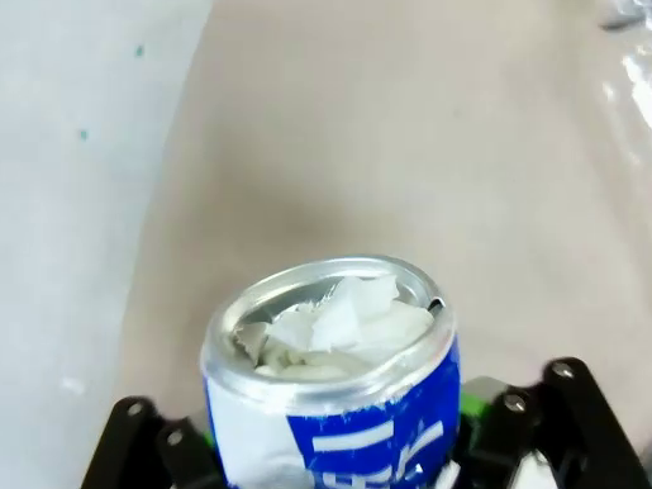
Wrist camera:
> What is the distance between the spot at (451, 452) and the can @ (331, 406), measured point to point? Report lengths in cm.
3.8 cm or so.
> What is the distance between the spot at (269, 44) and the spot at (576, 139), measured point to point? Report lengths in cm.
17.3 cm or so.
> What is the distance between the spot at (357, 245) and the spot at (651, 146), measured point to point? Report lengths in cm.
20.0 cm or so.
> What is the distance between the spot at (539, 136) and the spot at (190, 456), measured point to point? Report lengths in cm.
22.2 cm or so.
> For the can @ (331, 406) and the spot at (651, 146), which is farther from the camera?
the spot at (651, 146)
